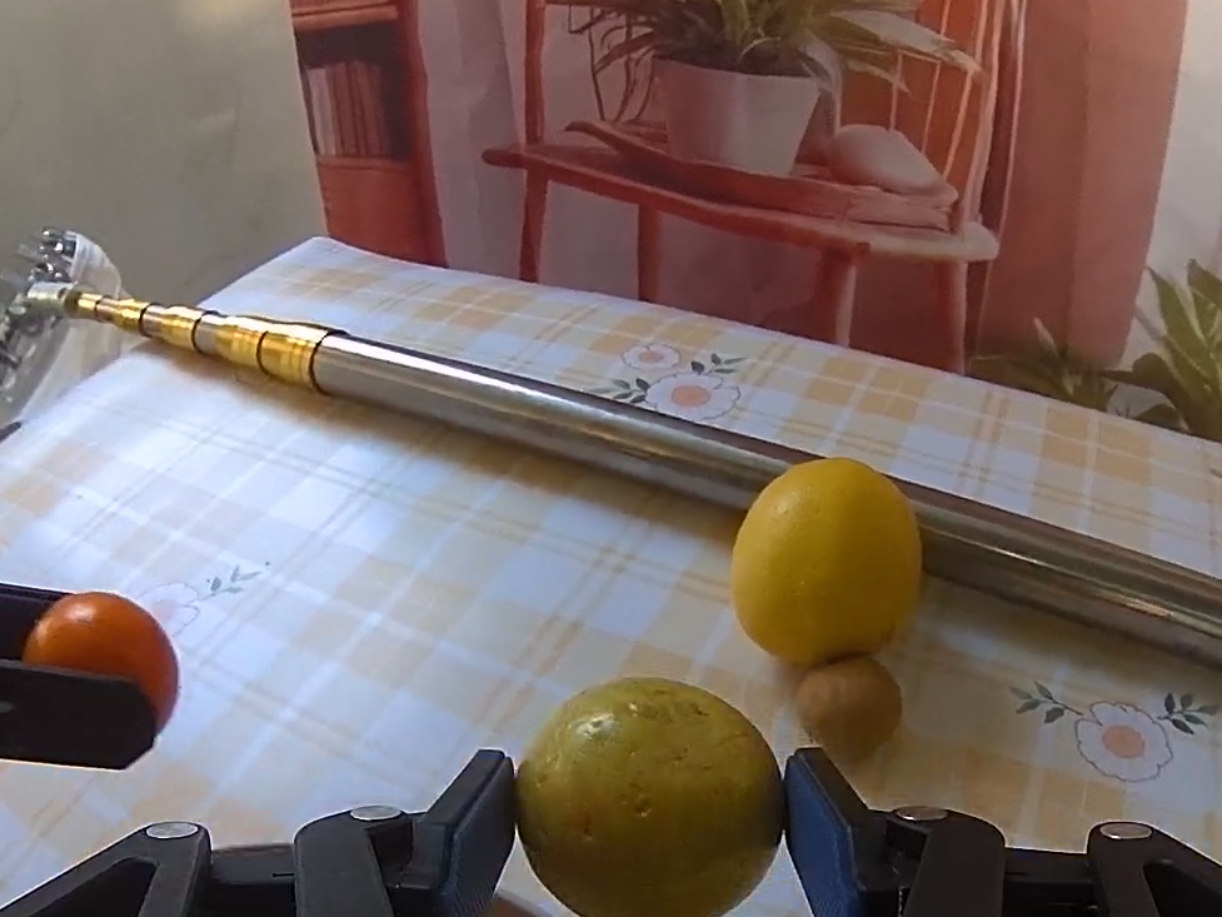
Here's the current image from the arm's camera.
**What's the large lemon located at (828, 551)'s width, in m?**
around 0.055 metres

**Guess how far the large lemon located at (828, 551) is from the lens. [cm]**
around 24.9 centimetres

